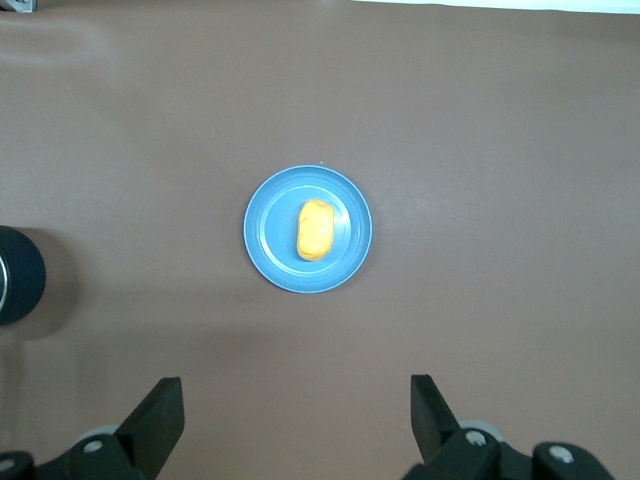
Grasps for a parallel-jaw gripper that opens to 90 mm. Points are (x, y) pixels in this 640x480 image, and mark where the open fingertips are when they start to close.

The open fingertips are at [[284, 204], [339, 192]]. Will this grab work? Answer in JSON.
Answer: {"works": false, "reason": "slips"}

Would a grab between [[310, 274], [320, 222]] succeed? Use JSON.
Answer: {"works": false, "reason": "finger_hits_object"}

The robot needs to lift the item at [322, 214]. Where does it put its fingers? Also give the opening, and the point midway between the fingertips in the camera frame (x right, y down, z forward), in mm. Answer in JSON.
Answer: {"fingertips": [[291, 230], [339, 231]], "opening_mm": 72, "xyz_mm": [-10, -16, 593]}

